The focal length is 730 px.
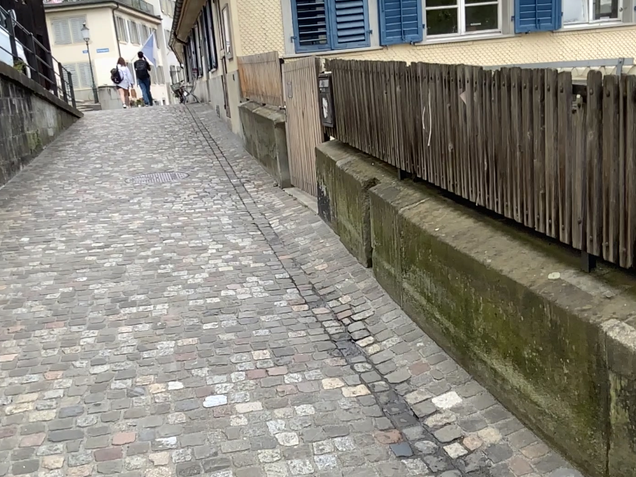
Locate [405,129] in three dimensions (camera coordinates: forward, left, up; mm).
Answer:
(3926, -465, 580)

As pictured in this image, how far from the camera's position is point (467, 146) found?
3.22 metres

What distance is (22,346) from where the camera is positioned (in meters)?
3.77

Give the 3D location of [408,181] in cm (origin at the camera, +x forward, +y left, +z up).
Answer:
(416, -51, 32)

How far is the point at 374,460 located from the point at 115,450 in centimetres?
98

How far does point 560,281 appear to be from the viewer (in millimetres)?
2479

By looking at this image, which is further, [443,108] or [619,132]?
[443,108]

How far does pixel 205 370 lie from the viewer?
3.38m

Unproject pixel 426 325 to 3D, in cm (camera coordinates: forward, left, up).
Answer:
(356, -53, -43)

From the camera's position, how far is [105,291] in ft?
15.0

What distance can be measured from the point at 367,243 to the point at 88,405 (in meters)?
2.04

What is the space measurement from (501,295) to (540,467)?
2.04 ft

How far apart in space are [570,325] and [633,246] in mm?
310

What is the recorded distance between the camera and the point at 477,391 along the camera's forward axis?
118 inches

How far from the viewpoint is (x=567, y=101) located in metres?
2.41

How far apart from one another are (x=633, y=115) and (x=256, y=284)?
2.83 meters

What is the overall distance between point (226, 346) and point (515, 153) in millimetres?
1710

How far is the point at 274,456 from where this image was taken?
8.69ft

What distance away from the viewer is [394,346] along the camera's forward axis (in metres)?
3.51
